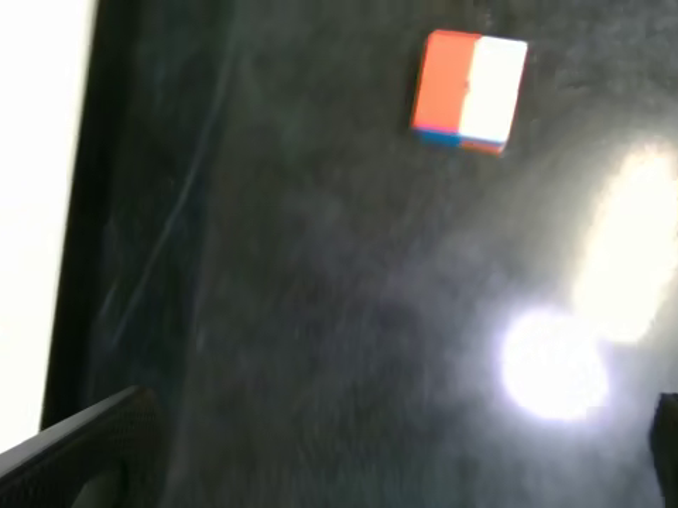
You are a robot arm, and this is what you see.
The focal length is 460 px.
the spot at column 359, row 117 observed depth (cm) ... 30.5
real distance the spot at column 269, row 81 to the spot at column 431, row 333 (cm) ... 20.3
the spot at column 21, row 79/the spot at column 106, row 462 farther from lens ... spot at column 21, row 79
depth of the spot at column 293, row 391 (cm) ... 33.7
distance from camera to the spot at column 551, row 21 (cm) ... 26.6
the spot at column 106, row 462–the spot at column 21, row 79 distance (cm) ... 26.8
